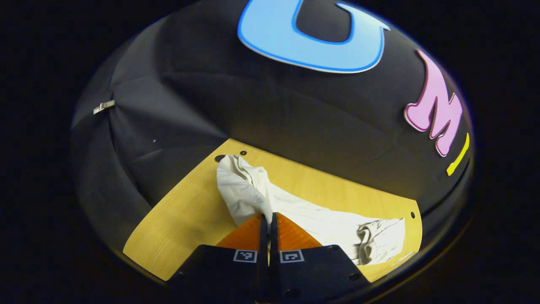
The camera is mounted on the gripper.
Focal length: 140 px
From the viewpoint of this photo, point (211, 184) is 339 millimetres away.
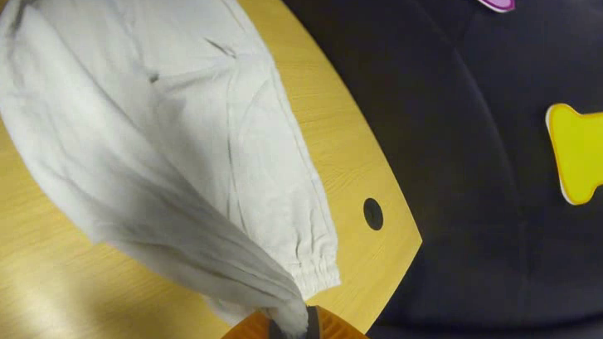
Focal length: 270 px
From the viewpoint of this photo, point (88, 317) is 117 millimetres away.
